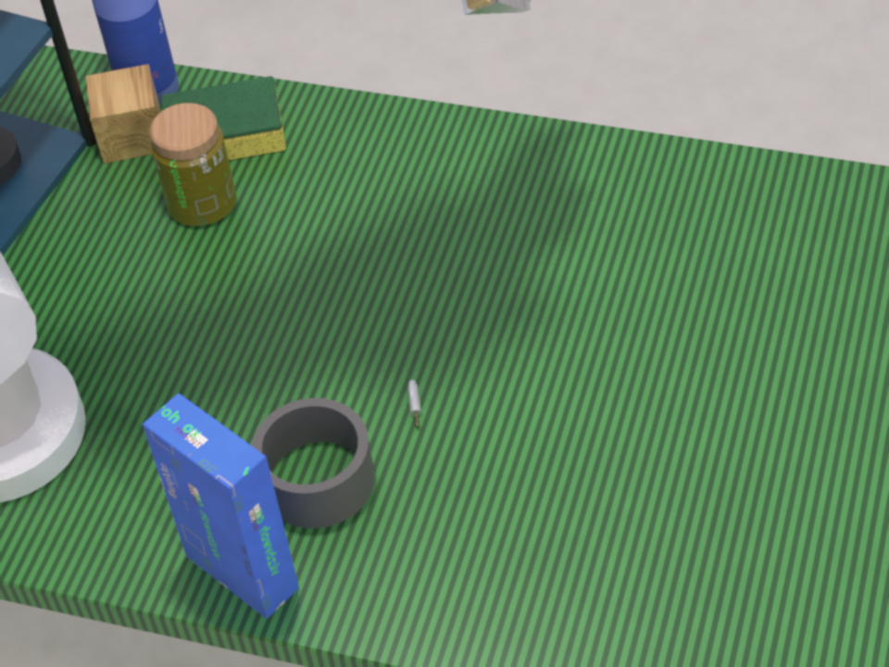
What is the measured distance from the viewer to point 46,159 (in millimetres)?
1788

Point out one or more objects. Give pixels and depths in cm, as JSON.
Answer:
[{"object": "cube", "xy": [122, 111], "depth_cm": 174.8}]

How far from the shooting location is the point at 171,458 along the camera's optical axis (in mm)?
1374

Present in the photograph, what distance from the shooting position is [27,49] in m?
1.679

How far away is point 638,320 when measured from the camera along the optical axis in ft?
5.317

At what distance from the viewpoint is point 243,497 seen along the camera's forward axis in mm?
1348

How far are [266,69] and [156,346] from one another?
4.630 ft

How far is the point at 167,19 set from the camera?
3084 mm

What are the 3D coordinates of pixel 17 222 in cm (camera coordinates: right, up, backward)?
(-38.6, 10.0, -173.8)

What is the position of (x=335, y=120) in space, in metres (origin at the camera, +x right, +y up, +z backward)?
(-0.102, 0.199, -1.803)

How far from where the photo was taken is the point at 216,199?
1.706m

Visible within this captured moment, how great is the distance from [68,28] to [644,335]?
1741 millimetres

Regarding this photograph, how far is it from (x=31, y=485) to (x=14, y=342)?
0.153 meters

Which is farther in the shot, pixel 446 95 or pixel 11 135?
pixel 446 95

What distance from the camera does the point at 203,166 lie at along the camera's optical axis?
1671 mm

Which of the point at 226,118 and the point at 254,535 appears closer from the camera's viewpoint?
the point at 254,535

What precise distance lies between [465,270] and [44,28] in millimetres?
428

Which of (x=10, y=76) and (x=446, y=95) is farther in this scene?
(x=446, y=95)
